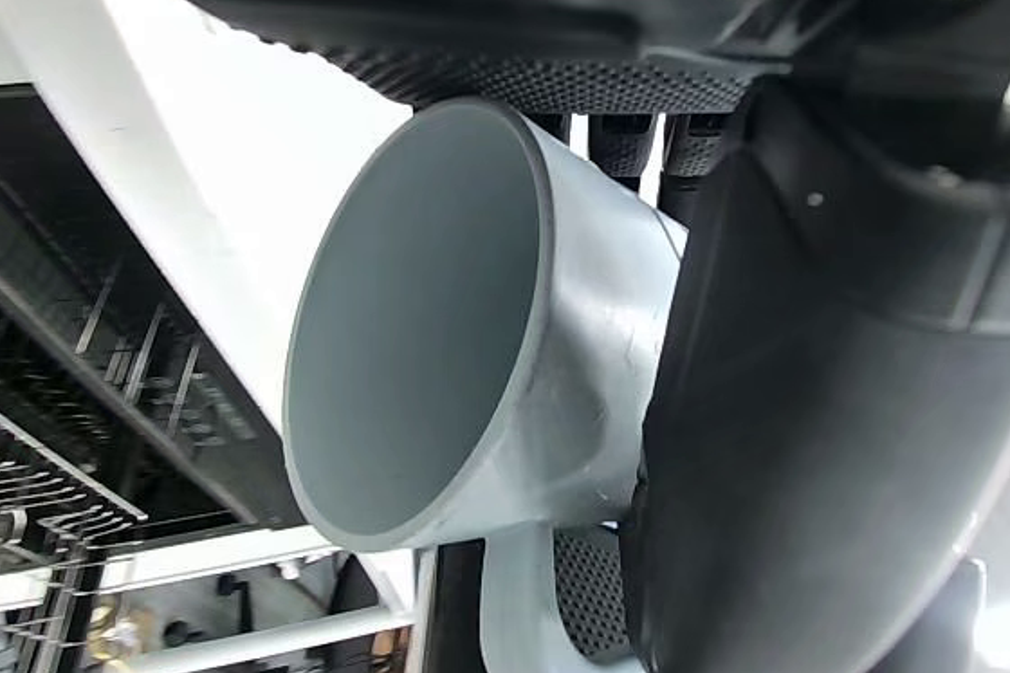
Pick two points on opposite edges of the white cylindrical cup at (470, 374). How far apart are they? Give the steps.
Real span ≈ 6.5 cm
Edge pixels: (435, 544), (523, 120)
Span in the image = √((523 − 435)² + (544 − 120)²) = 433 px
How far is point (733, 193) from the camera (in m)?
0.052
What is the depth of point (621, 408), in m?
0.086
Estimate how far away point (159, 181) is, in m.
0.240
